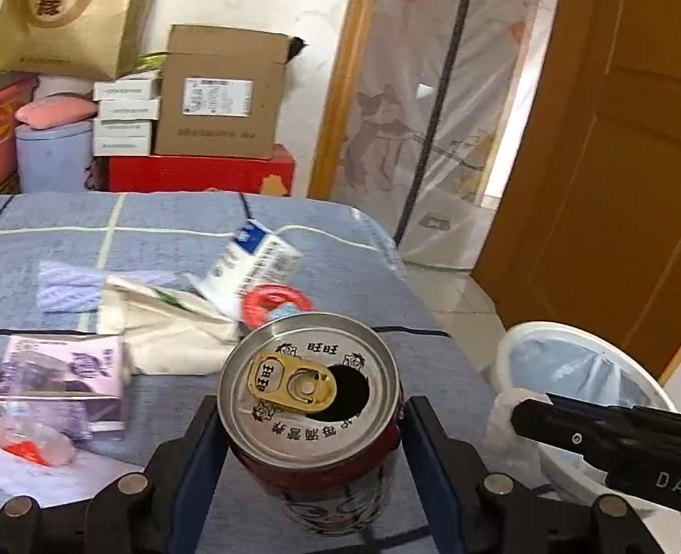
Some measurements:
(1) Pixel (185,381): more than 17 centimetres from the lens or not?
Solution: yes
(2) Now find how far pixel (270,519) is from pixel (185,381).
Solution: 10.7 centimetres
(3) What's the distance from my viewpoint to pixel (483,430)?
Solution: 25.4 centimetres
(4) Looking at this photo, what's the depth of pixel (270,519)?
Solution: 17.3 centimetres
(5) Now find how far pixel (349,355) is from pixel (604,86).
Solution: 131.7 centimetres
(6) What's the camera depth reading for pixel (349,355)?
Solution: 11.0 centimetres
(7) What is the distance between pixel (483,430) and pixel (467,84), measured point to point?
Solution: 133.9 centimetres
